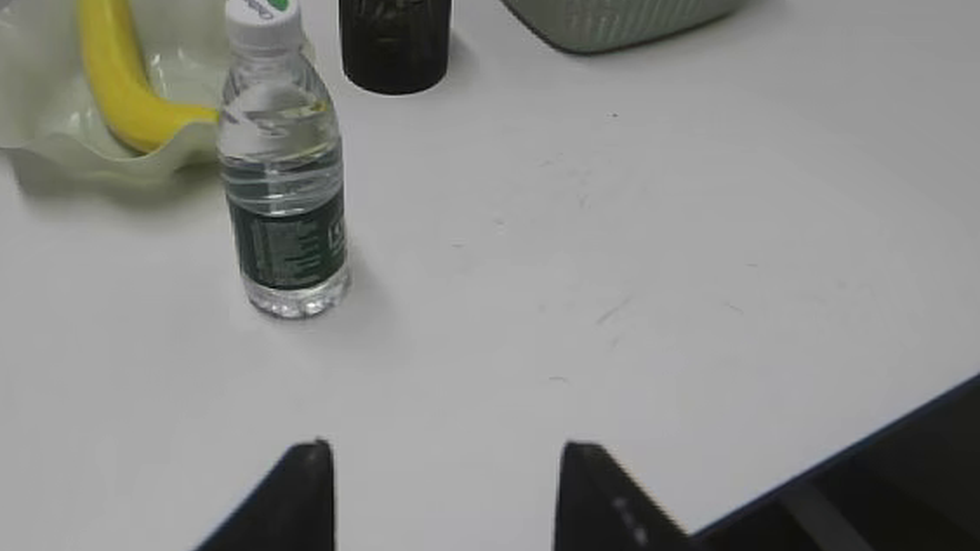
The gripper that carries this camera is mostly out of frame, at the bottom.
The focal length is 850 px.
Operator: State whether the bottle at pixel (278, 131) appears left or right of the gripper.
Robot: Left.
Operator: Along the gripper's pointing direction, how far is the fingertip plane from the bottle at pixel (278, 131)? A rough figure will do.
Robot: 26 centimeters.
